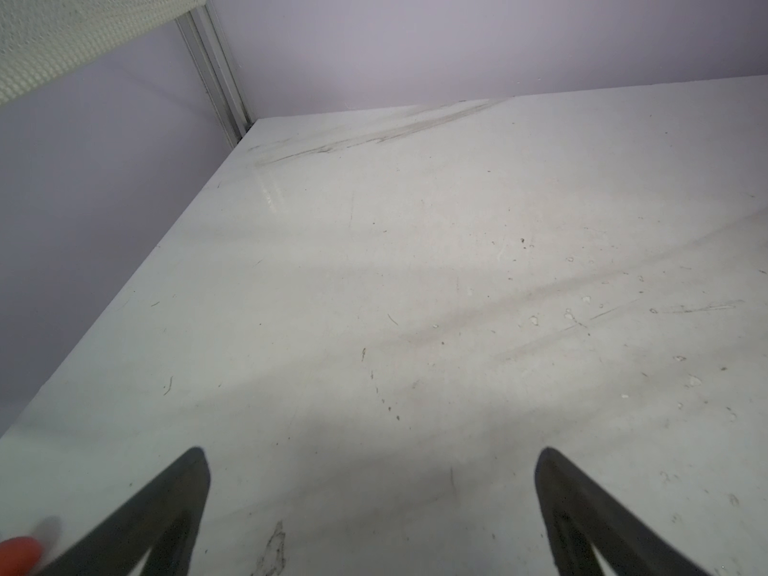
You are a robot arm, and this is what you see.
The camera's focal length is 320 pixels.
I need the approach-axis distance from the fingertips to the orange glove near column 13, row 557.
Looks like 1.3 centimeters.
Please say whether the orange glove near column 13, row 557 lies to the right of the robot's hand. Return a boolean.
False
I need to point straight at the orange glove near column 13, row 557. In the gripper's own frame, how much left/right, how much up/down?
It's 14.9 centimeters to the left and 6.8 centimeters down in the gripper's frame.
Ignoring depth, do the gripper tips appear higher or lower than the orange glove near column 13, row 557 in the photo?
The gripper tips are higher in the photo.
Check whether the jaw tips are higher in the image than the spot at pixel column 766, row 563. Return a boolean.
True.
